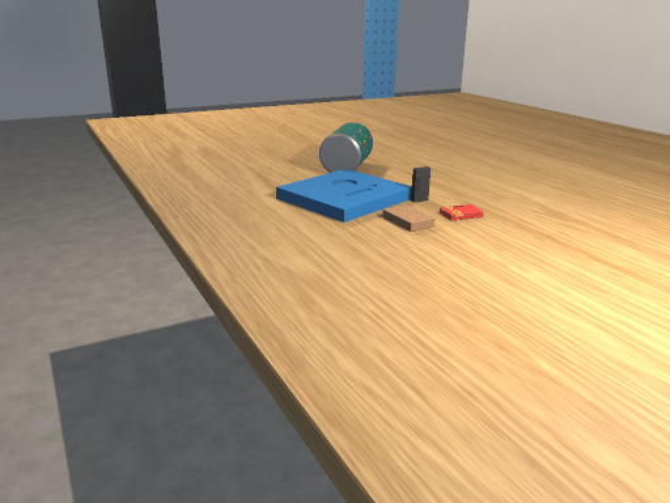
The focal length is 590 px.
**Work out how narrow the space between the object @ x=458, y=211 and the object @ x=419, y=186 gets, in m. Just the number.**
0.056

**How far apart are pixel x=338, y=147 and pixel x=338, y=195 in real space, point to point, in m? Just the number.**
0.169

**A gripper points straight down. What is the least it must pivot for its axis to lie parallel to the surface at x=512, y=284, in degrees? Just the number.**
90

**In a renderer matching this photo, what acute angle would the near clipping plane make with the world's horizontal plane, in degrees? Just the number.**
67

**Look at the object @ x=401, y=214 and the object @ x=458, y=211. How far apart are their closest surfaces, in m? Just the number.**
0.035

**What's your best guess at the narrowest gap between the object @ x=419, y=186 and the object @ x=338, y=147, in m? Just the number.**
0.143

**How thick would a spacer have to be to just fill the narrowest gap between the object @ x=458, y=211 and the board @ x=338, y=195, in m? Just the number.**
0.069

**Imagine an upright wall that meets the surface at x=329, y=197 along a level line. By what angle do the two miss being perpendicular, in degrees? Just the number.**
1

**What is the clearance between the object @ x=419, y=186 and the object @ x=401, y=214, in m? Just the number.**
0.050

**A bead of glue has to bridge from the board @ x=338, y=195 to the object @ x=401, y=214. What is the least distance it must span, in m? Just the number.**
0.023

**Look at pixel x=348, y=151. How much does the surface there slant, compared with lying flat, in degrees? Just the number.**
89

